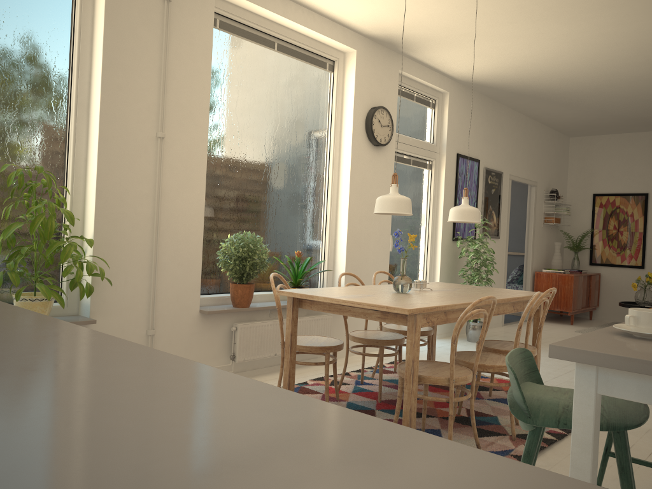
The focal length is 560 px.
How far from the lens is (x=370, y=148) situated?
5.24 meters

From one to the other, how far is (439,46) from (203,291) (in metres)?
3.14

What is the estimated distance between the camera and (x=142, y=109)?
3497 mm

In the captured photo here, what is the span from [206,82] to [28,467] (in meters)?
3.78

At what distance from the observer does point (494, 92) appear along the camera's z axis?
6746 mm

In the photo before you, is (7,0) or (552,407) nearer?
(552,407)

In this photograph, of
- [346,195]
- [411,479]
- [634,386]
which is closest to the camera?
[411,479]

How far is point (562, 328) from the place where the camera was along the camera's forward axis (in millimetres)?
7674

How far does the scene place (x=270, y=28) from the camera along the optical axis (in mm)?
4443

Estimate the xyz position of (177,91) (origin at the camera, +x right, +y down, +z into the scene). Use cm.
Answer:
(-97, -97, 368)

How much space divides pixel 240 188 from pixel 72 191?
51.3 inches

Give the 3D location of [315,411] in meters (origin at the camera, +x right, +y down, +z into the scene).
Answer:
(-0.01, 0.14, 0.45)

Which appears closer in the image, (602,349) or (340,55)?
(602,349)

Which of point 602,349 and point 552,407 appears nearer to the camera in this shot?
point 602,349

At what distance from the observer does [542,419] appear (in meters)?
1.48

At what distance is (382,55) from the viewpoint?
17.4 ft

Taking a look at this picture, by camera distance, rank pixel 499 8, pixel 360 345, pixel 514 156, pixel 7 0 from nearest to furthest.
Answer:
pixel 7 0
pixel 360 345
pixel 499 8
pixel 514 156

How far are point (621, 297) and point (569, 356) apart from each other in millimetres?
8473

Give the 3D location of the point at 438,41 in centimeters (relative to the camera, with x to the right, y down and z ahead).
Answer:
(102, -181, 512)

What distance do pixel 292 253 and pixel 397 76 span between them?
2107 mm

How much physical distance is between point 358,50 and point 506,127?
3.15m

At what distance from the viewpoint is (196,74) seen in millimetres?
3781

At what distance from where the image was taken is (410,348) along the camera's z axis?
270cm
